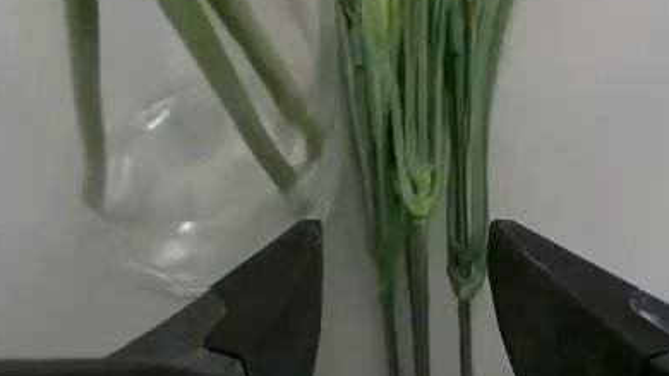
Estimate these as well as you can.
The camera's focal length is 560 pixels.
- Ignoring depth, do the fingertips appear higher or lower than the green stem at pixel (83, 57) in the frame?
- Lower.
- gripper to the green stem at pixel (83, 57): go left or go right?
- Left.
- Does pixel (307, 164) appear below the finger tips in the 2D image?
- No.
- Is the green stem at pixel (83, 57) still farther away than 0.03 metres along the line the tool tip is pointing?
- Yes.
